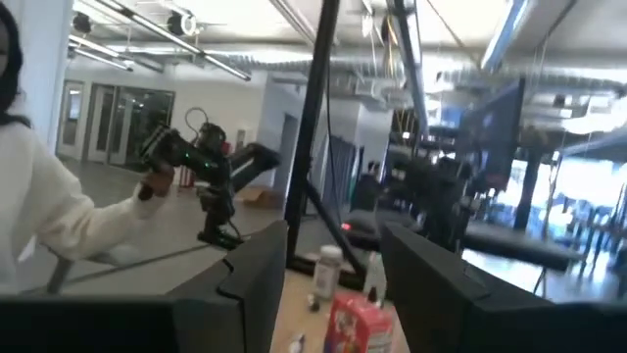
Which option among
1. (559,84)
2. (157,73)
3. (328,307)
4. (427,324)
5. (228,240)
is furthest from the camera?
(157,73)

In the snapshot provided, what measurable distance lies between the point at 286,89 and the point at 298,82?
0.222m

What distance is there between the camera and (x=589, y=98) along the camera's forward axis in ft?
12.093

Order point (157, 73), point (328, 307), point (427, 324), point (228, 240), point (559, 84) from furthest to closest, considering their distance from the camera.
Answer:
point (157, 73) > point (559, 84) > point (228, 240) > point (328, 307) > point (427, 324)

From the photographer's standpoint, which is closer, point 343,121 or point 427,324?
point 427,324

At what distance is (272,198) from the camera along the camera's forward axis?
509.0 cm

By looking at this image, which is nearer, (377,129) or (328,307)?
(328,307)

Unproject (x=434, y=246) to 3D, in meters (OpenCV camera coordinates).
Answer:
(0.033, 0.018, 0.084)

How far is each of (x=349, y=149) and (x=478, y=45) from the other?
79.21 inches

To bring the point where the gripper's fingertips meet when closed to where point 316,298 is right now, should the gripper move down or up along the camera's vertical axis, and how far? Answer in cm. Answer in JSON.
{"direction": "down", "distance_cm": 23.3}

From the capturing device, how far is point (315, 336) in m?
0.526

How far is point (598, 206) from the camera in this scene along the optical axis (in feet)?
11.013

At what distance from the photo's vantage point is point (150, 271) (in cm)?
239.9

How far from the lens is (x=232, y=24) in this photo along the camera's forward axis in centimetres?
434.6

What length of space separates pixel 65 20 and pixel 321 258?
2.624 meters

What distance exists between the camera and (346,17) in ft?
12.321

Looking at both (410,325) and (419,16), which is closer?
(410,325)

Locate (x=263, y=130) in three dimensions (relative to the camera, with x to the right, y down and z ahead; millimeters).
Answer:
(-761, -753, 5056)

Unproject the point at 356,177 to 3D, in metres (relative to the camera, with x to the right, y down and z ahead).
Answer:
(0.617, -0.006, 4.367)

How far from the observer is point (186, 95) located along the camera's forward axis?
504.2cm

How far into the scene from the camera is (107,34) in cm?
482.4

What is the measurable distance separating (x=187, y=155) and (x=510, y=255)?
1007 millimetres

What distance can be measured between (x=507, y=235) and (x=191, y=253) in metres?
2.595

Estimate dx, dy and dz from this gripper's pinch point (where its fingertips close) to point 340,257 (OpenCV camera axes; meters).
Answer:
(0.052, 0.148, 0.563)

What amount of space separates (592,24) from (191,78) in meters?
5.108

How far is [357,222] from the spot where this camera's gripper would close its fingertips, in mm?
1097

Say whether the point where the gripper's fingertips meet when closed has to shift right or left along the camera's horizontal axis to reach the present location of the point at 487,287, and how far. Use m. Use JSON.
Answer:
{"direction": "right", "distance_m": 0.024}
